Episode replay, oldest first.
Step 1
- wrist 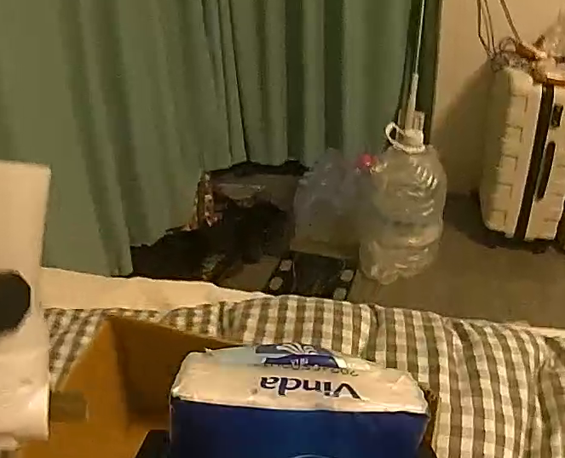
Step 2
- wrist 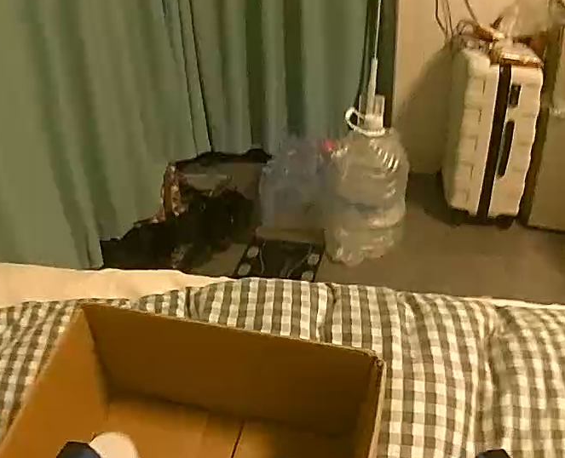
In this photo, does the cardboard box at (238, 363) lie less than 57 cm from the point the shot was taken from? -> yep
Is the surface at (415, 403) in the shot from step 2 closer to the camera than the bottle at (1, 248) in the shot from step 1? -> nope
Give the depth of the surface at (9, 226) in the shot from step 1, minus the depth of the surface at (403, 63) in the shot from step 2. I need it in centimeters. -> -188.8 cm
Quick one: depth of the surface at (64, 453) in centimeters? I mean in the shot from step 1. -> 28.7 cm
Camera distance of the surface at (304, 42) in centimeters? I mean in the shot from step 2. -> 205.6 cm
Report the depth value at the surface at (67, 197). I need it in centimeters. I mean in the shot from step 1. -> 127.3 cm
